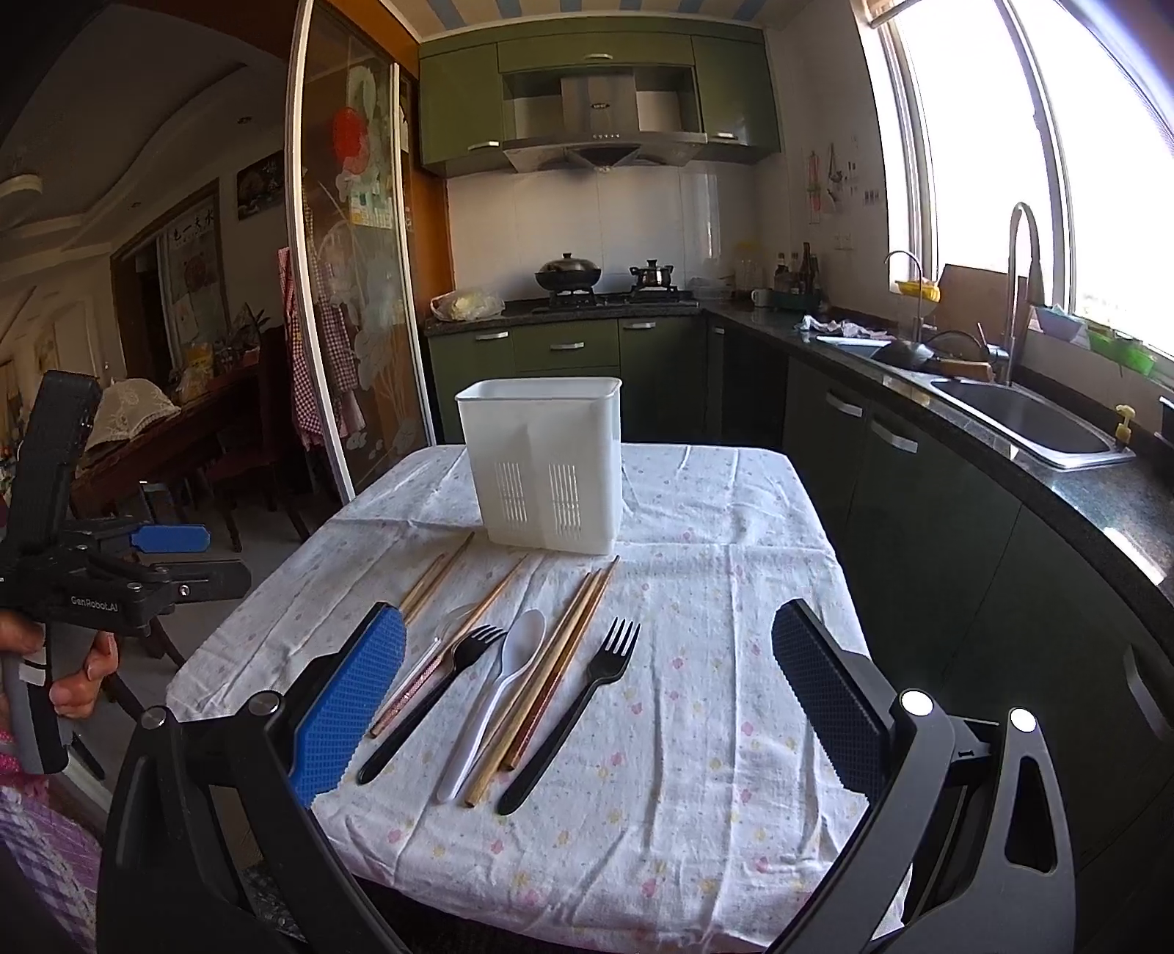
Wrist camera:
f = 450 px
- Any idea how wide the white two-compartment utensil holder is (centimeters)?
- It's about 14.1 centimeters across.
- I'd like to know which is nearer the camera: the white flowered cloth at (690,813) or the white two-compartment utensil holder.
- the white flowered cloth
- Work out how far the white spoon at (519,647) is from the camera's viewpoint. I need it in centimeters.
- I'd estimate 33.0 centimeters.
